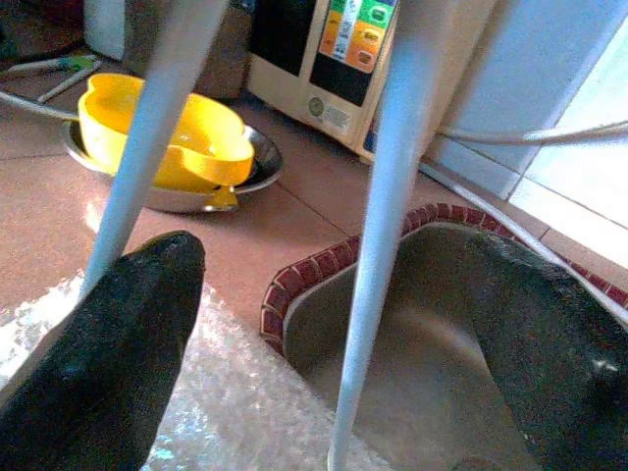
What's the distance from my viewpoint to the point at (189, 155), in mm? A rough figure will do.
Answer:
~239 millimeters.
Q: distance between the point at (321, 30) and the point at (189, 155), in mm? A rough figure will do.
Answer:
~230 millimeters.
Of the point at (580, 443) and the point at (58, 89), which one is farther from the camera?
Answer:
The point at (58, 89).
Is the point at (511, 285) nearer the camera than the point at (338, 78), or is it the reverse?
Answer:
The point at (511, 285).
